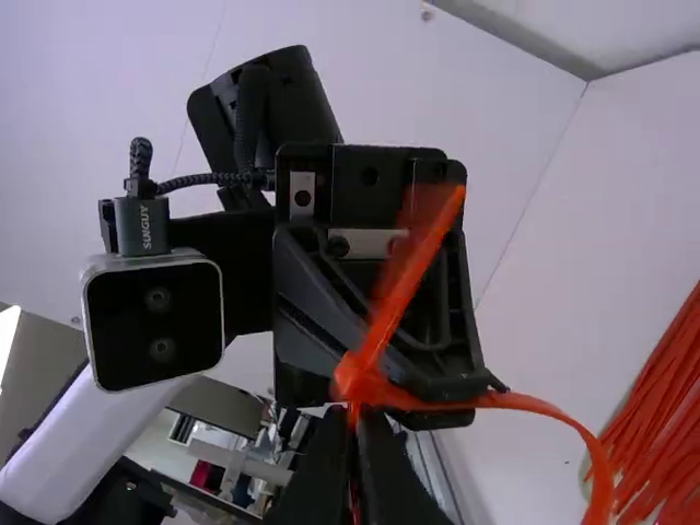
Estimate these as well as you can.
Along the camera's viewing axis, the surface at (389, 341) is 10 centimetres out.
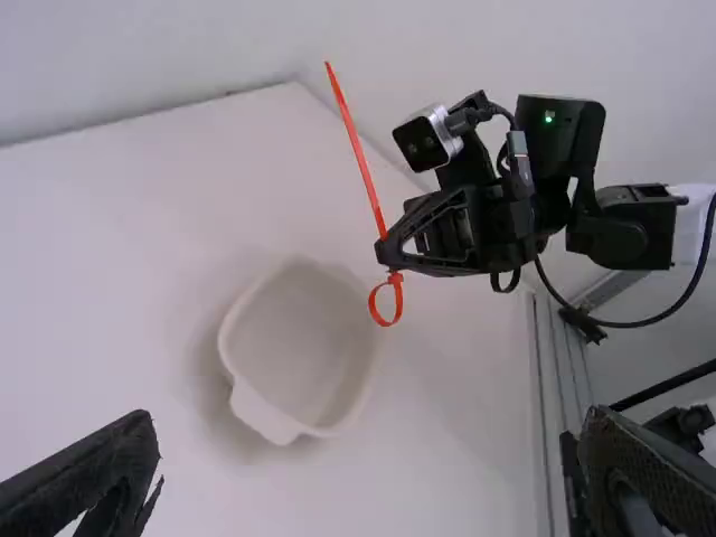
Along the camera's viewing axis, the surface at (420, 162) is 34 centimetres out.
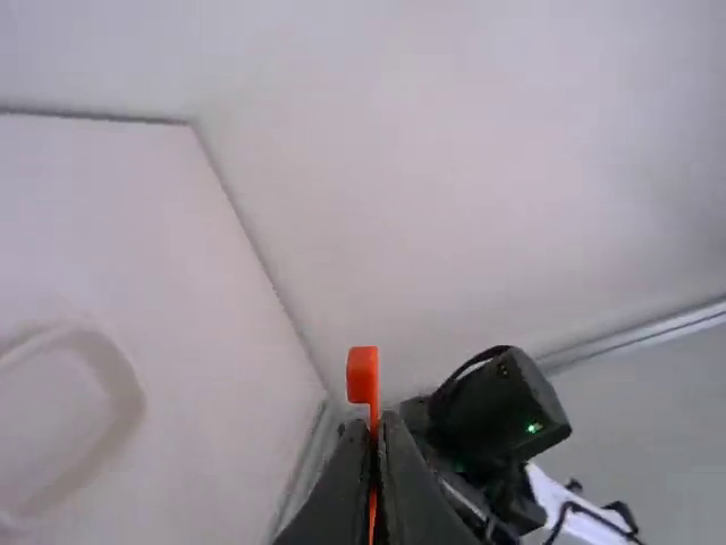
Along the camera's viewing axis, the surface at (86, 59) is 53 centimetres out.
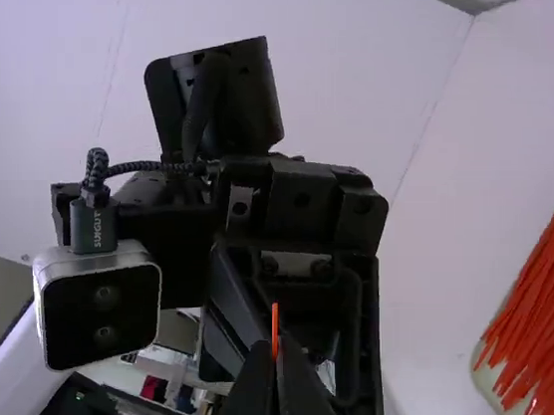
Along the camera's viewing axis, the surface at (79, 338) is 14 centimetres out.
